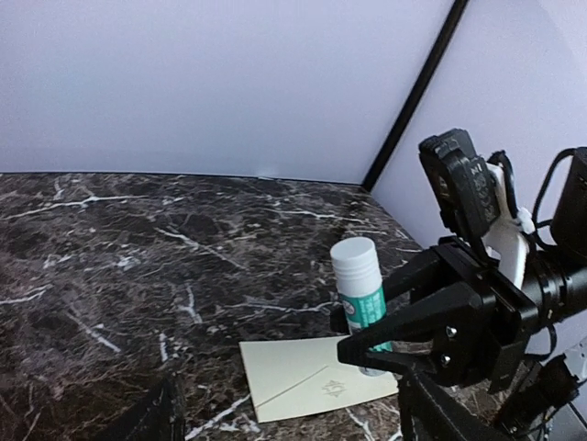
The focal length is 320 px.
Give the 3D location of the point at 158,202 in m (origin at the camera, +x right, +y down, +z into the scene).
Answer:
(-0.233, -0.035, 0.544)

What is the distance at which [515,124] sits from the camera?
0.613 meters

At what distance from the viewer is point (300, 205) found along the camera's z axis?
722mm

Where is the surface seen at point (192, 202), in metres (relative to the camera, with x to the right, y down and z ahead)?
(-0.178, -0.036, 0.581)

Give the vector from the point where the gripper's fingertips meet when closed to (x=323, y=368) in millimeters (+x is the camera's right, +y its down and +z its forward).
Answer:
(48, 142, 295)

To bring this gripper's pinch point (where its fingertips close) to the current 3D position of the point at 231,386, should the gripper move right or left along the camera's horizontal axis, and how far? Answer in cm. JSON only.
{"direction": "left", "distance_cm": 6.5}

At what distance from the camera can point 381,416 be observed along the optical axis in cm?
35.1

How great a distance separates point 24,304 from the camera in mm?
286

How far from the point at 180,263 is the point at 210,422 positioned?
23.9 centimetres

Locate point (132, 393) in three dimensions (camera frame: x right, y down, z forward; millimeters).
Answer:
(-163, 182, 273)

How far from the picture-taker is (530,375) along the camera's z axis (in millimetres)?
485

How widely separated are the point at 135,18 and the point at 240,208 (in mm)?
417

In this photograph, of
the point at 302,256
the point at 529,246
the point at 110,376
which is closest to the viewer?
the point at 529,246

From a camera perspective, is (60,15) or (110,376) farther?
(60,15)

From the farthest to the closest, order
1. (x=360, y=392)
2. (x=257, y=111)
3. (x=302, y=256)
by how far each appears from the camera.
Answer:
(x=257, y=111) > (x=302, y=256) > (x=360, y=392)

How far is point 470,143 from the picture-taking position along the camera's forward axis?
0.128 metres

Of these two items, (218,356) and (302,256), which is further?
(302,256)

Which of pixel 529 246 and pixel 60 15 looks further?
pixel 60 15

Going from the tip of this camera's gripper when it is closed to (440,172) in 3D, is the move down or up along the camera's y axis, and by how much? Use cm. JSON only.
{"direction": "up", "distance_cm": 7.7}

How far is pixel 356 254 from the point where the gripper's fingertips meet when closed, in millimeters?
74

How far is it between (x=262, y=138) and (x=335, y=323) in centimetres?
59.4

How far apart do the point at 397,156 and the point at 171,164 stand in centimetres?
67.1

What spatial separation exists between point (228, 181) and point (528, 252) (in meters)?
0.613

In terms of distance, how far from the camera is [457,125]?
0.756 m

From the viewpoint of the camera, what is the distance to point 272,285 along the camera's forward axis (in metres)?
0.488

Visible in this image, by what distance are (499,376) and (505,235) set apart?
8.1 centimetres

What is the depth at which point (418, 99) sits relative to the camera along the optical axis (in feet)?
2.769
